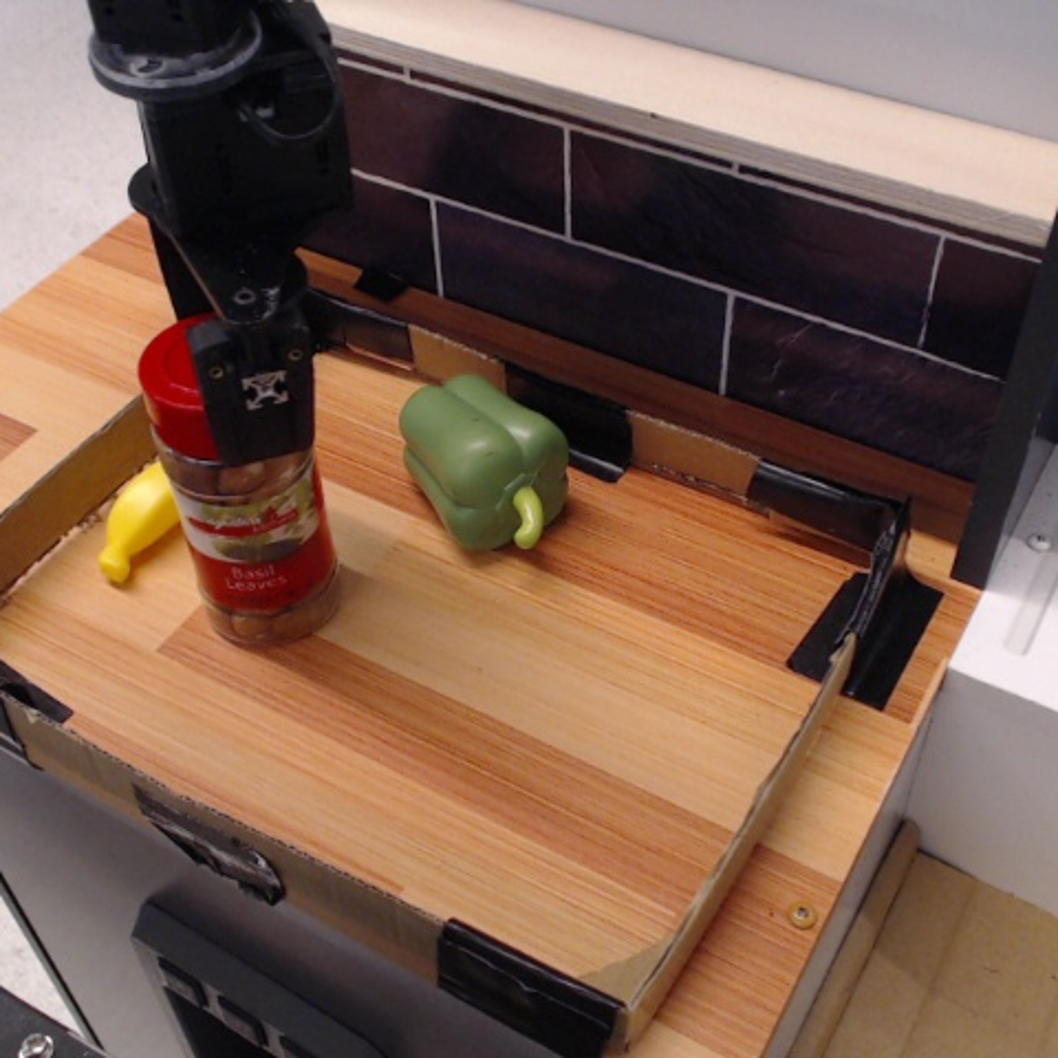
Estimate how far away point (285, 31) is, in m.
0.318
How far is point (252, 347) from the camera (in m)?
0.324
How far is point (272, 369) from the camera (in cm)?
33.2
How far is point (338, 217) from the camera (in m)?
0.346
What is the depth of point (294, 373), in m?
0.344
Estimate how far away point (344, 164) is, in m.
0.337
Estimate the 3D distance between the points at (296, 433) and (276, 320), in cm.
4.2
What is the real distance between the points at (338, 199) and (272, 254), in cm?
2.4
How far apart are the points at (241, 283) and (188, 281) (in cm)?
7.9
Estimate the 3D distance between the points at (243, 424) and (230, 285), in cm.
4.9
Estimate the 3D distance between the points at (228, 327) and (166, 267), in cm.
8.7
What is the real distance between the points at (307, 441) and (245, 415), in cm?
1.9
